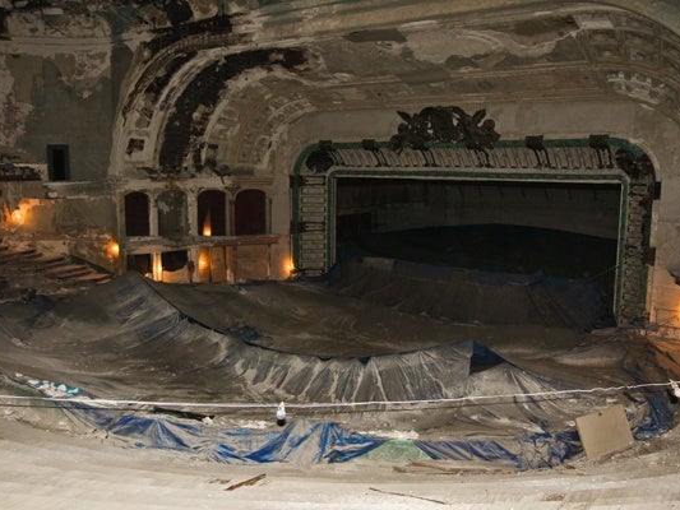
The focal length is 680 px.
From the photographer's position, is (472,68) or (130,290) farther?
(472,68)

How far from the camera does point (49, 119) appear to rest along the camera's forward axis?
55.3 ft

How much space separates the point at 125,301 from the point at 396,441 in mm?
6262

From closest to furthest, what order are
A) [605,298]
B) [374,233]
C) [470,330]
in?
[470,330] → [605,298] → [374,233]

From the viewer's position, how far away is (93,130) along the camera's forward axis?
1710 centimetres

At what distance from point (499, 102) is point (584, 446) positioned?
9940mm

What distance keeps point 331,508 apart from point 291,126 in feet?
51.4

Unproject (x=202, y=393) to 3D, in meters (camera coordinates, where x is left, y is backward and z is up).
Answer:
(1.92, -9.43, -1.93)

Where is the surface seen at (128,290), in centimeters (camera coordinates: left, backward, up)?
(382, -1218, -63)

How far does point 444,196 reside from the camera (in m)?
27.9

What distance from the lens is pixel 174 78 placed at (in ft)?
53.3

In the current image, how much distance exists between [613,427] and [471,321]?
727cm

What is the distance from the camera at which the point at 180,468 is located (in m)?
6.71

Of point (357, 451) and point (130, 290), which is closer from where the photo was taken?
point (357, 451)

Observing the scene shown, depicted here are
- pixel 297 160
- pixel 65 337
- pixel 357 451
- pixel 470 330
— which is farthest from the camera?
pixel 297 160

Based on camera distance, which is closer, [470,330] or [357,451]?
[357,451]

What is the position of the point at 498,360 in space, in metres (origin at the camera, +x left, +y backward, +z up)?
(-2.19, -9.37, -1.46)

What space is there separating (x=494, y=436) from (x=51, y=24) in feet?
46.4

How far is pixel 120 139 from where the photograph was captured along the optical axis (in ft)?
56.2

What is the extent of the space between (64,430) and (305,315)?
671 cm

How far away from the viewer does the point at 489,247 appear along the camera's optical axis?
2382 centimetres

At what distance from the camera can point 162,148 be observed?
1781 cm

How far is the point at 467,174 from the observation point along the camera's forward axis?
17.4 metres
